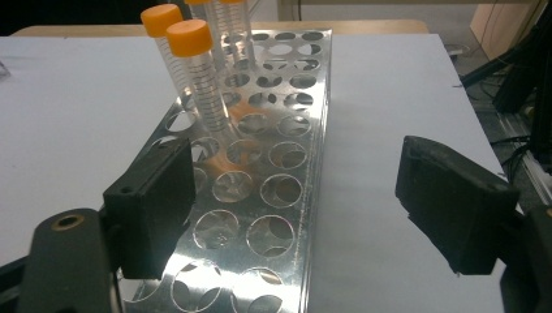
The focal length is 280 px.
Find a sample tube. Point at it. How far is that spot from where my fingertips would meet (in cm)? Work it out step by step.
Where the fingertips would meet: pixel (298, 172), depth ≈ 11.2 cm
Sample tube: pixel (189, 34), depth ≈ 13.0 cm
Forward = object depth - fingertip depth = 13.0 - 11.2 = 1.8 cm
Right of the fingertips ≈ -4.8 cm
Down from the fingertips ≈ -6.2 cm
Total distance = sqrt(forward^2 + right^2 + down^2) = sqrt(1.8^2 + (-4.8)^2 + (-6.2)^2) = 8.0 cm
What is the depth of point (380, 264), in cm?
18.0
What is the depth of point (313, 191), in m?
0.132
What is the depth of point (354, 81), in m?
0.321
